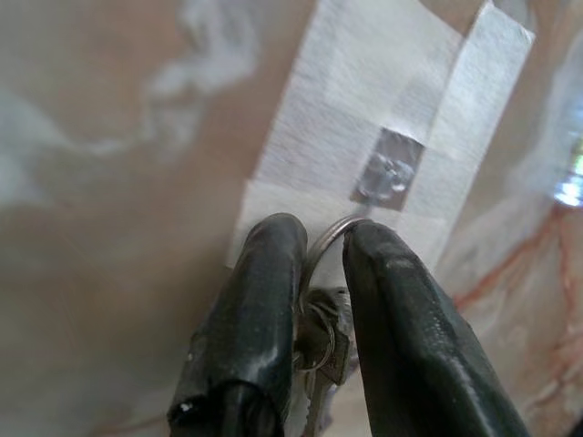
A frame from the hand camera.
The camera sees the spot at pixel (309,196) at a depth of 0.11 m.
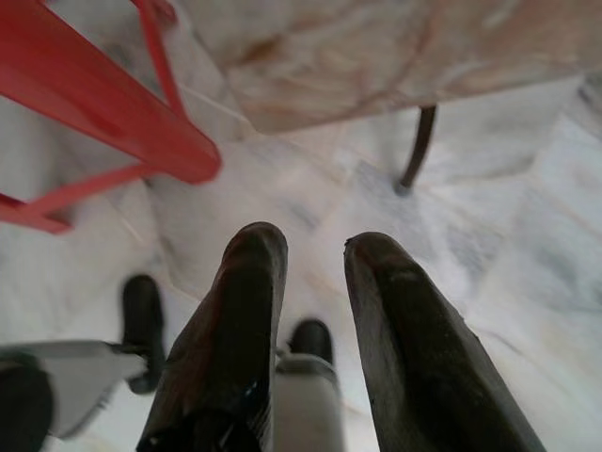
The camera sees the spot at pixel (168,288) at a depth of 0.66 m.
